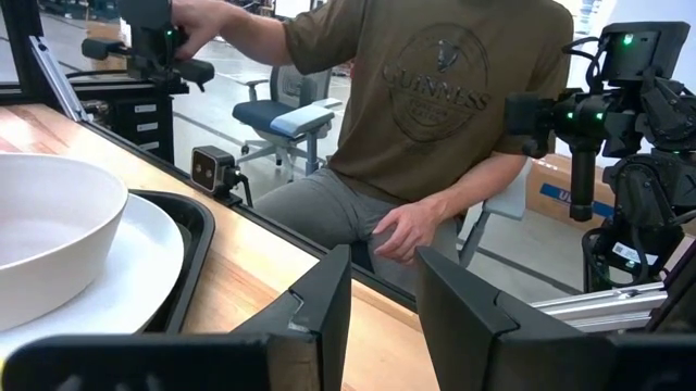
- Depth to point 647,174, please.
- About 39.3 cm
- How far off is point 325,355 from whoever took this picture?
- About 6.2 cm
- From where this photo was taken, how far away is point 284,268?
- About 33.7 cm
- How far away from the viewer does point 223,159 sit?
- About 39.8 cm
